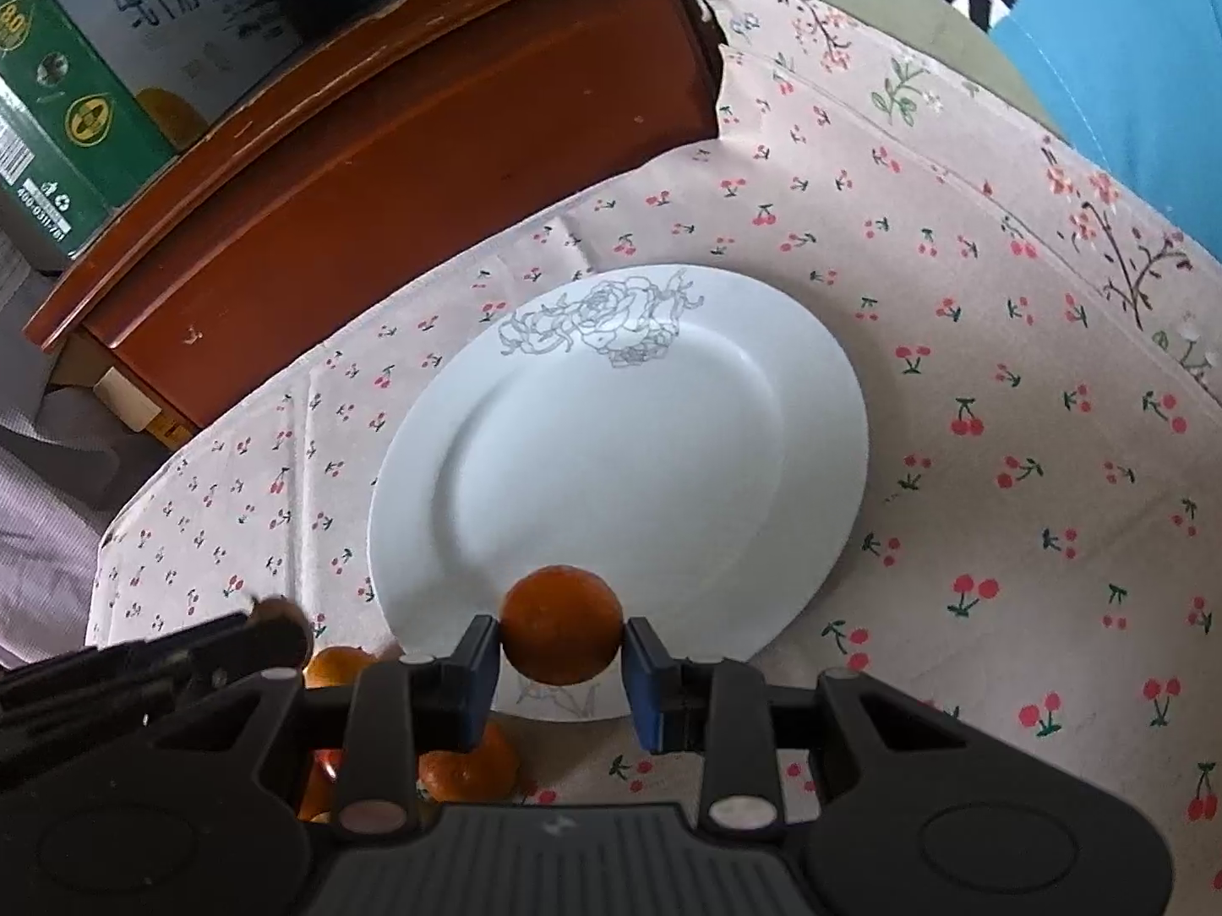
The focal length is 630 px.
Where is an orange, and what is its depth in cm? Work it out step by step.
Pixel: (558, 618)
Opposite edges: (561, 565), (561, 684)
Size in the image = 684 - 565 = 119 px
Actual size ≈ 2.7 cm
Distance from the camera = focal length × actual size / size in the image = 630 × 2.7 / 119 = 14.3 cm
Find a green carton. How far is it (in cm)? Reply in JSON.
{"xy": [65, 180], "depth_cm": 24.9}
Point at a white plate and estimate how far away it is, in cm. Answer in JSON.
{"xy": [657, 428], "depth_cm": 24.5}
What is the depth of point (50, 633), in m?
0.524
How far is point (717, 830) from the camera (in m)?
0.055
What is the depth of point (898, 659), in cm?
16.2
